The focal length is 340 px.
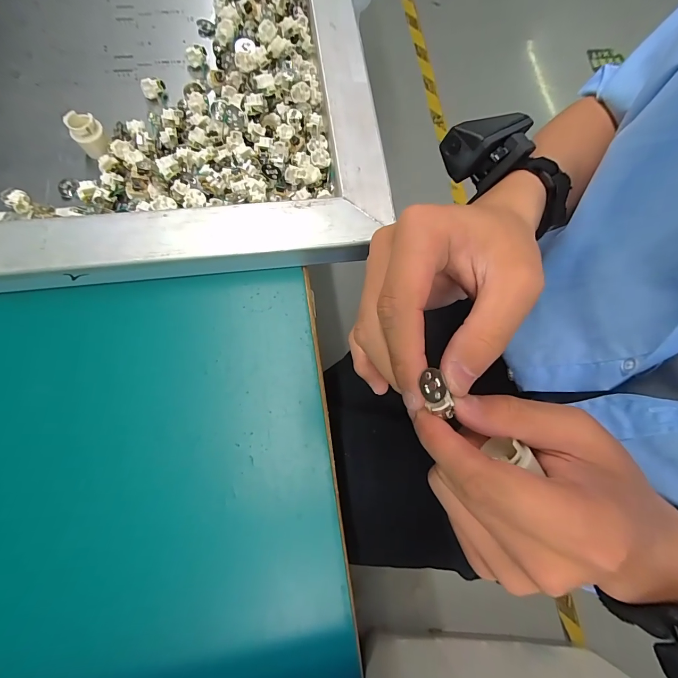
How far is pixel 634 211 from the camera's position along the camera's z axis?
8.94 inches

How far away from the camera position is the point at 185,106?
0.275 m

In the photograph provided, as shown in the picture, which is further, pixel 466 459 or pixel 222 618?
pixel 222 618

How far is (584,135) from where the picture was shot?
27.2 cm

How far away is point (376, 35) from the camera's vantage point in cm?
144.9

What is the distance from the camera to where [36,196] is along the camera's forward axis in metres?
0.251

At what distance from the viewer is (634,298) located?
0.786ft

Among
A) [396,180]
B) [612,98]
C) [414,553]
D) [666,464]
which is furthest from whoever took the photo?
[396,180]

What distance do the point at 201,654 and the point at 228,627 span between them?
0.057ft

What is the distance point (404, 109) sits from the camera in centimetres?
176.2

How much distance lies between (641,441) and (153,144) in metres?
0.391

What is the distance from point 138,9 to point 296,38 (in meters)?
0.149

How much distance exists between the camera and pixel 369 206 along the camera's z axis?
0.774 feet

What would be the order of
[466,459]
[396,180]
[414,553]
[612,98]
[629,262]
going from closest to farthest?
[466,459] → [629,262] → [612,98] → [414,553] → [396,180]

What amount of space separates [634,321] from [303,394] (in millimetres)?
234

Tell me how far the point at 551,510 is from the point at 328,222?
19.4cm

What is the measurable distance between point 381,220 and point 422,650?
0.936 meters

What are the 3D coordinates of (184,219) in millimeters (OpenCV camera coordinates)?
(-100, -78, 224)

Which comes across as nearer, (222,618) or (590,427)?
(590,427)

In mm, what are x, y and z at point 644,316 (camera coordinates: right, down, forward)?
(207, -15, 233)

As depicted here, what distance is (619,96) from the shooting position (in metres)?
0.265

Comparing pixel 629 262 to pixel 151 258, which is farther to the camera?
pixel 629 262

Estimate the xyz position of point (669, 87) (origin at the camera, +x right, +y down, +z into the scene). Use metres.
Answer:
(0.181, -0.138, 0.188)
